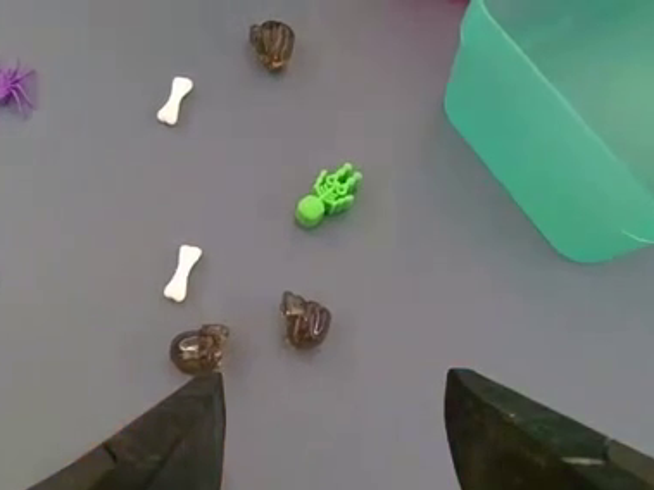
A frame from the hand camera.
> How far forward is the teal bin at 627,119, measured from the fingertips along where the gripper points?
[A] 42.0cm [B] 19.9cm [C] 9.5cm
B
> which way to nudge the arm for the teal bin at 627,119, left or right
[A] left [B] right
B
